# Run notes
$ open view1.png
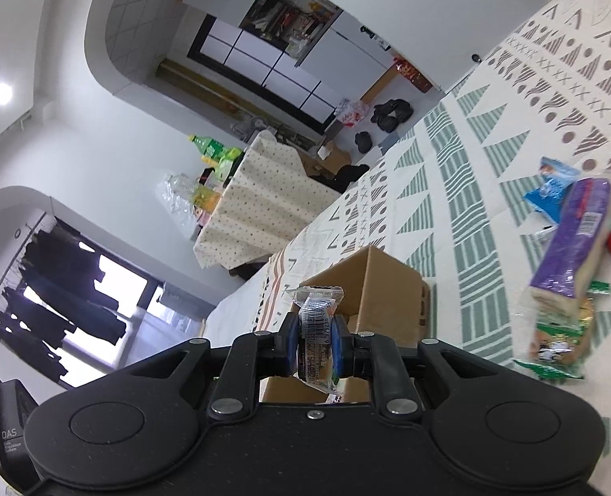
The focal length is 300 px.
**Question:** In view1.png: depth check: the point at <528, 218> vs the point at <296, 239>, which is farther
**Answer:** The point at <296, 239>.

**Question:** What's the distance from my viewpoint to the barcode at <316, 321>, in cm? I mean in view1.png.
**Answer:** Depth: 12.6 centimetres.

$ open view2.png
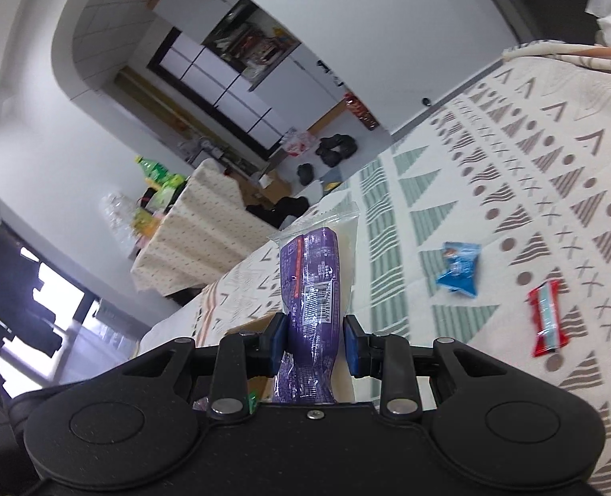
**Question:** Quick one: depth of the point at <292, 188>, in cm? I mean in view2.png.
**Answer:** I'd estimate 224.5 centimetres.

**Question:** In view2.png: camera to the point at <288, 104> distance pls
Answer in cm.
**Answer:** It's roughly 249.5 centimetres from the lens.

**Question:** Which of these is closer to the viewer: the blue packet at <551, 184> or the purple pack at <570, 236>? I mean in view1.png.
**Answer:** Closer: the purple pack

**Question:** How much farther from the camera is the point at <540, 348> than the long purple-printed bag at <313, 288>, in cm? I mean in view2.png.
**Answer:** Estimated 3.9 centimetres.

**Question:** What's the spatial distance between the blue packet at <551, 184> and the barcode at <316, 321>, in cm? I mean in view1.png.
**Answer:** About 24.0 centimetres, straight-line.

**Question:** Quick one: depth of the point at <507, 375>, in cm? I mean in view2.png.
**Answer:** About 5.8 centimetres from the camera.

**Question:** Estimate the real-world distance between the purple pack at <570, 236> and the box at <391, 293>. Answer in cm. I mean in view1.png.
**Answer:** ~17.1 centimetres

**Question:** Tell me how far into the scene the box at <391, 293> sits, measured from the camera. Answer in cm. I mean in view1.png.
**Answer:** Roughly 27.2 centimetres.

